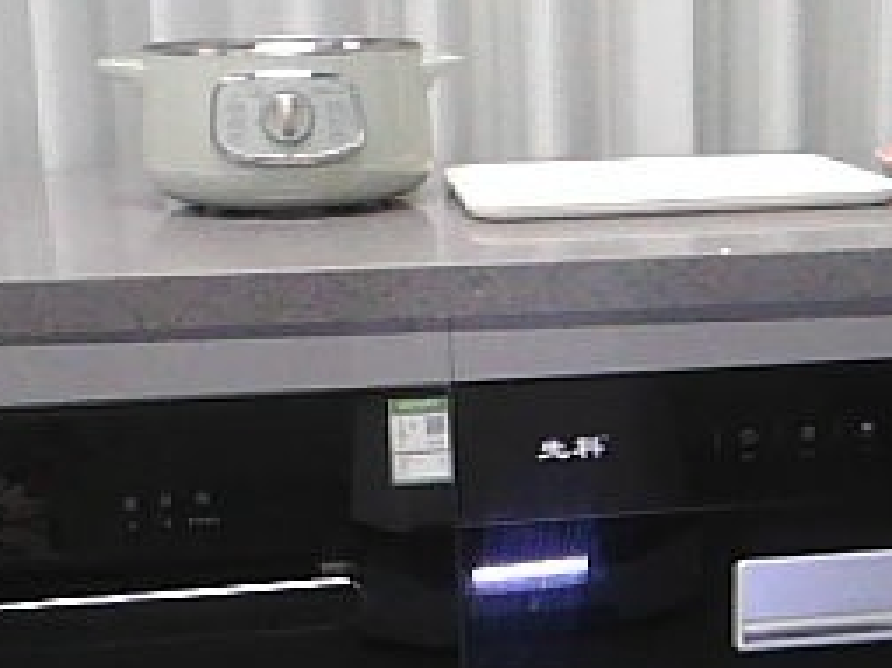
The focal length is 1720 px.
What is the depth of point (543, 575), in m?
1.303
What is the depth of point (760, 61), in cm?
187.6
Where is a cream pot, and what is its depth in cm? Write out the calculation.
Location: (278, 120)
Edge pixels: (141, 122), (428, 122)
Apparent size = 428 − 141 = 287 px
Actual size ≈ 23.5 cm
Distance from the camera = focal length × actual size ÷ apparent size = 1720 × 23.5 ÷ 287 = 140.8 cm
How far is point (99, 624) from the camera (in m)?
1.231
